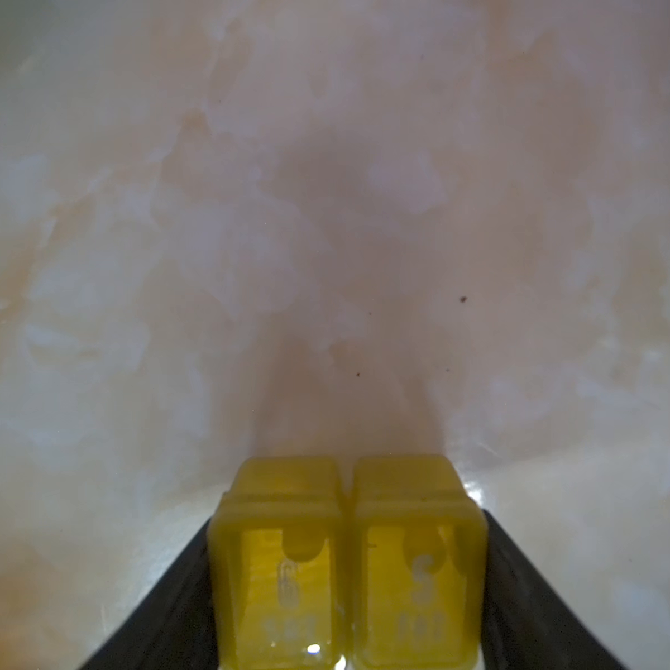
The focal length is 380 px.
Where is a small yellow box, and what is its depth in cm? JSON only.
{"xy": [276, 531], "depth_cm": 7.6}
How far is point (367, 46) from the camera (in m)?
0.099
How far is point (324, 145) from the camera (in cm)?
10.1
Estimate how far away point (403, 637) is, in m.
0.078
